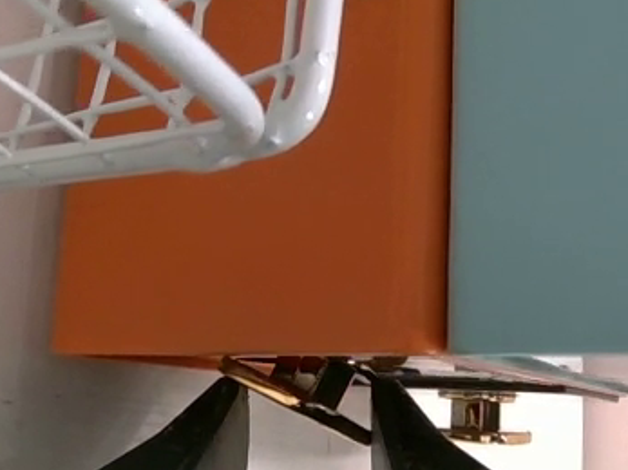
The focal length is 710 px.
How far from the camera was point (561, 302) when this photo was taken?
7.7cm

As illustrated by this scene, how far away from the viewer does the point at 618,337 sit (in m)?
0.073

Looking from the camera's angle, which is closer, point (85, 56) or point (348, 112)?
point (348, 112)

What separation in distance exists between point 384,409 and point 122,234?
52 millimetres

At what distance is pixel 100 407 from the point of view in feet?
0.445

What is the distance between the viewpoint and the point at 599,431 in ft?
1.681

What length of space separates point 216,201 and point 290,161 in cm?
1.4

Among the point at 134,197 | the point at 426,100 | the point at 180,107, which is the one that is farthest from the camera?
the point at 134,197

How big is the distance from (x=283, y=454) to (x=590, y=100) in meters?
0.134

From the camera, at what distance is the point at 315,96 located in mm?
71

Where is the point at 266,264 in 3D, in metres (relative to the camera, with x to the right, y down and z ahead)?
(-0.006, 0.004, 0.099)

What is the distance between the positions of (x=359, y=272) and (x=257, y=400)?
0.320 feet

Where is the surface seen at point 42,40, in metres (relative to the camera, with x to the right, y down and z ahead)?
(-0.023, -0.016, 0.063)

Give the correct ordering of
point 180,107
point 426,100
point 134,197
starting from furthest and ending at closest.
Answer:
point 134,197
point 426,100
point 180,107

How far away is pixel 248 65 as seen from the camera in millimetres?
108

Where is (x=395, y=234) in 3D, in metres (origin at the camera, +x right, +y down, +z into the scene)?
(0.010, 0.000, 0.089)

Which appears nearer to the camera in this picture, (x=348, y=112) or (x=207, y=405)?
(x=348, y=112)

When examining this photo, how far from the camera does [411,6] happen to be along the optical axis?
0.312ft

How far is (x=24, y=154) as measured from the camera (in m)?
0.082

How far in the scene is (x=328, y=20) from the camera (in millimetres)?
73

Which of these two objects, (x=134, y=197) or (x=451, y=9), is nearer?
(x=451, y=9)

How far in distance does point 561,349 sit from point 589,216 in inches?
0.59

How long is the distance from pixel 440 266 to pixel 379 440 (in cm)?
3.2
